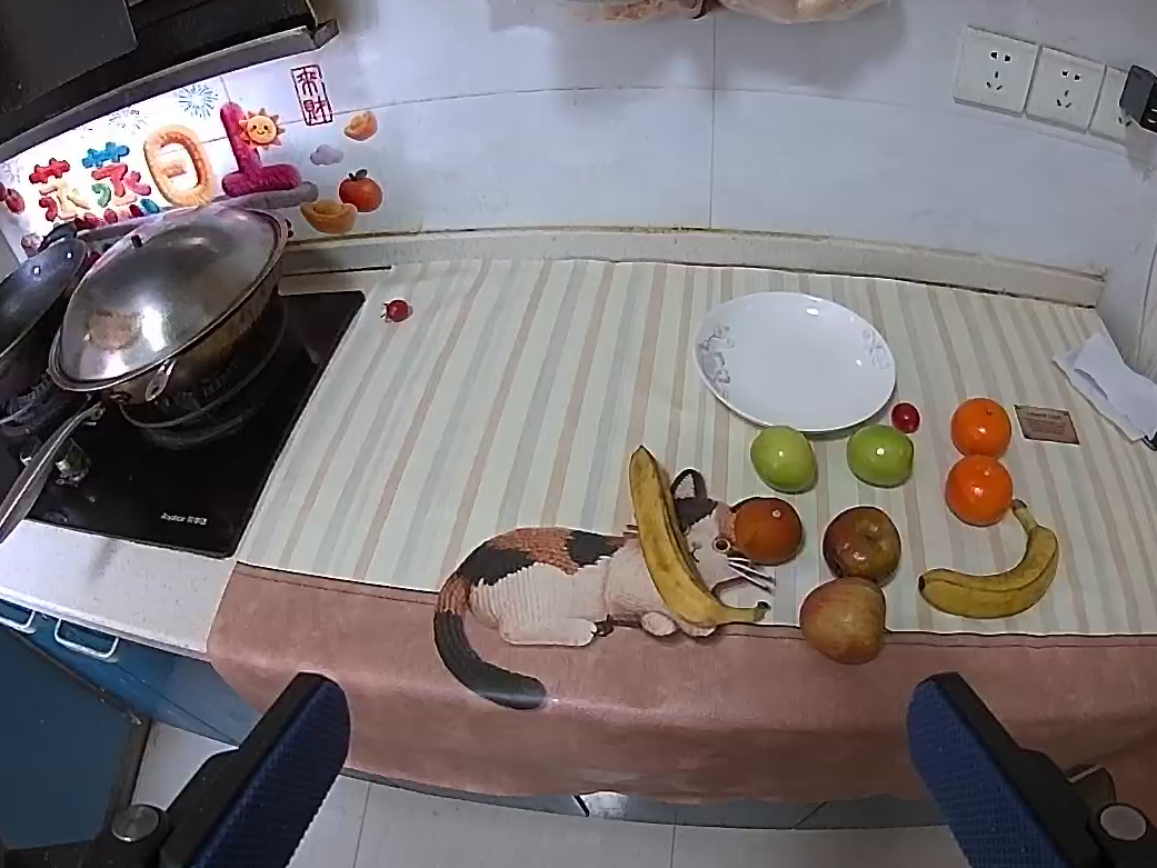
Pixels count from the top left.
Operator: Would the persimmon-like fruit at <769, 528> have to shift left in the image to move horizontally toward the lidded wok?
Robot: yes
Operator: To drag a selection box from the center of the lidded wok to the center of the persimmon-like fruit at <769, 528> in top-origin pixel coordinates, would the y displacement be positive or negative?
Robot: positive
Operator: In standard image coordinates, where y grows downward, which of the lidded wok or the persimmon-like fruit at <769, 528> has the larger y value?
Robot: the persimmon-like fruit
Operator: Suppose a tracker confused the two and placed the persimmon-like fruit at <769, 528> at the lidded wok's location. In the image, is its error toward the left or right?
Robot: left
Operator: If you covered the half of the photo that does show the folded cloth at <1111, 385>, which half would stay visible, right or left?
Robot: left
